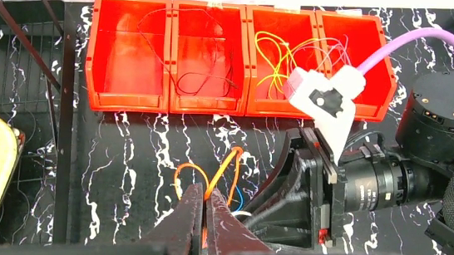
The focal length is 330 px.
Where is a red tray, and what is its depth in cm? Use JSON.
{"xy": [128, 55], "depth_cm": 56.1}
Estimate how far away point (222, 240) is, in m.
0.083
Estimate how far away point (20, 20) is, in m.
0.544
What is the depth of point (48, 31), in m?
0.557
